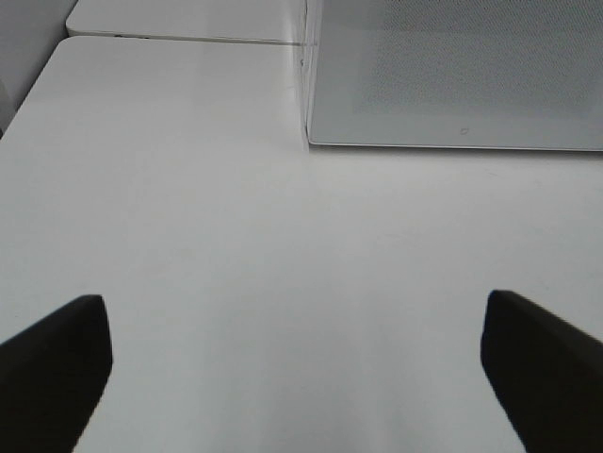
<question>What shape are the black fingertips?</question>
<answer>They are wedge-like, narrowing to blunt, rounded tips.</answer>
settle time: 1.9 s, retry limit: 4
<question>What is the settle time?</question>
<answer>1.9 s</answer>
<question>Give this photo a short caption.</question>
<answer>White surface with a grey panel behind</answer>
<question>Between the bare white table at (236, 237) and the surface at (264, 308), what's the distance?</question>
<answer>8.1 centimeters</answer>
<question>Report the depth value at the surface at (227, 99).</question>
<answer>59.4 centimeters</answer>
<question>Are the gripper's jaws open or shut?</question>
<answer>Open</answer>
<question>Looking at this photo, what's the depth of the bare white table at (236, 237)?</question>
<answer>44.8 centimeters</answer>
